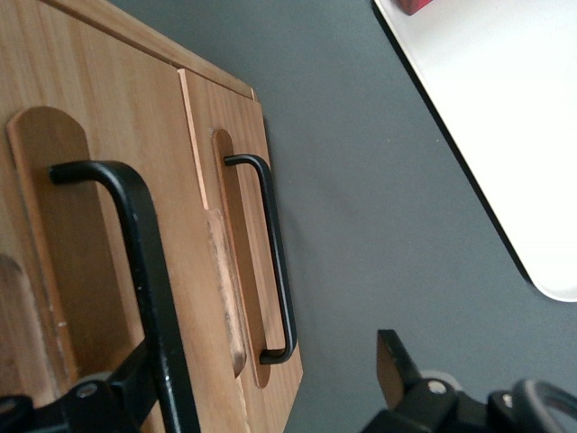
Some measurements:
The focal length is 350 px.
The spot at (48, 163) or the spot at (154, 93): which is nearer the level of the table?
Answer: The spot at (154, 93).
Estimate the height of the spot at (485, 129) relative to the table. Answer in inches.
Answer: 0.0 inches.
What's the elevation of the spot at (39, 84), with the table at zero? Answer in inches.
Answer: 10.6 inches.
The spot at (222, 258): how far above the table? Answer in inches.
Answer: 6.2 inches.
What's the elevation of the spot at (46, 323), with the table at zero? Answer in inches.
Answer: 11.5 inches.
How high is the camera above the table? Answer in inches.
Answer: 14.9 inches.
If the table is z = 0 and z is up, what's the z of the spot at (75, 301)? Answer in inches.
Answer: 11.1 inches.
